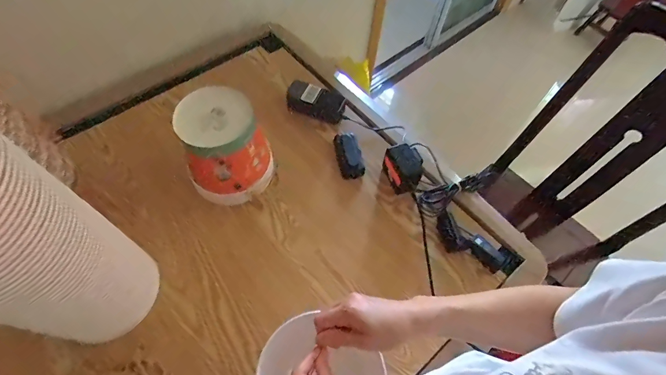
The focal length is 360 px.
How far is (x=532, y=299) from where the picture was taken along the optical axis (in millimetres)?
420

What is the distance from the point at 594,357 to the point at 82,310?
0.608 m

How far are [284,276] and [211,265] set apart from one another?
13.5 centimetres

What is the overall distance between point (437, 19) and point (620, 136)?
6.373 ft

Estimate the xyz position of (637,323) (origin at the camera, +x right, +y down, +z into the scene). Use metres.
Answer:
(0.226, 0.101, 0.264)

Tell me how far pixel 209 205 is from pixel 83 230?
9.39 inches

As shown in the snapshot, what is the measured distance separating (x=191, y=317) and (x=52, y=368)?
0.202m

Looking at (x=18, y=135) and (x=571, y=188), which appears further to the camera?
(x=571, y=188)

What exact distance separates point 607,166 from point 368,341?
1.037 metres

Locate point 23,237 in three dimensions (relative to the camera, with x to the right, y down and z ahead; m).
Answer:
(-0.354, 0.057, 0.408)

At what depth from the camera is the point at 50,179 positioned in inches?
16.62

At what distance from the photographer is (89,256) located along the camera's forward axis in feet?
1.656

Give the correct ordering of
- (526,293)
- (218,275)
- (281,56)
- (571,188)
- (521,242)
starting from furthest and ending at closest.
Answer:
1. (571,188)
2. (281,56)
3. (521,242)
4. (218,275)
5. (526,293)

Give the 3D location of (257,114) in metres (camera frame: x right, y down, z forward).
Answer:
(-0.179, -0.173, 0.841)

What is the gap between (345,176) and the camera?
763 millimetres

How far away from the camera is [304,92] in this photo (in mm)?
794

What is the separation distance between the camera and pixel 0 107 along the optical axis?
0.549m

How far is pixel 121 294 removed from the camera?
1.831 ft

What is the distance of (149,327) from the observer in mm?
591

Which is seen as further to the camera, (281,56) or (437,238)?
(281,56)

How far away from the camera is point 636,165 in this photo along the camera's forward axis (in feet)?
3.317

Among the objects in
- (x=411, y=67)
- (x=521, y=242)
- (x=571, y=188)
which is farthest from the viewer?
(x=411, y=67)
